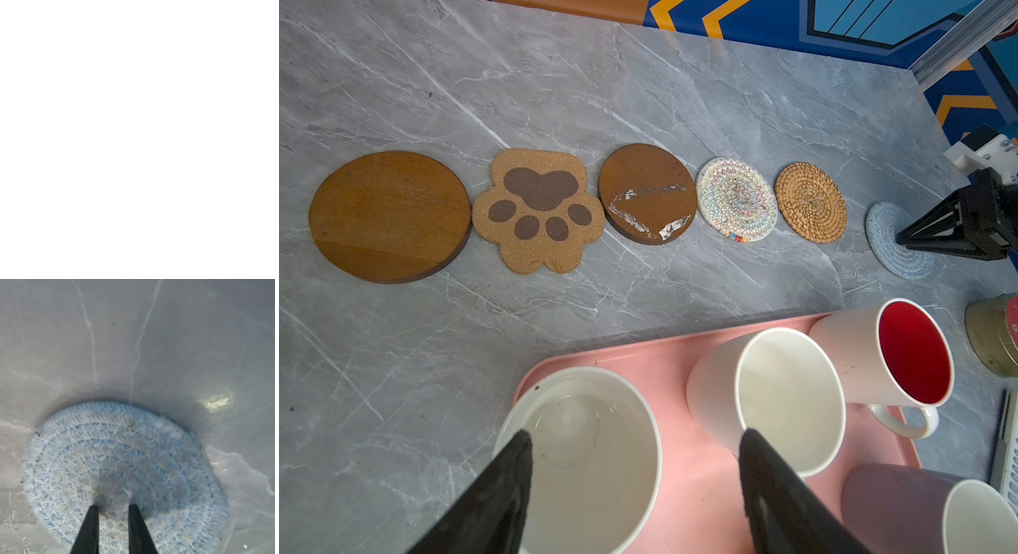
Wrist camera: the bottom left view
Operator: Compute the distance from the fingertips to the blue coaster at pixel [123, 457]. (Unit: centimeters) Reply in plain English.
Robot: Distance is 3.1 centimetres.
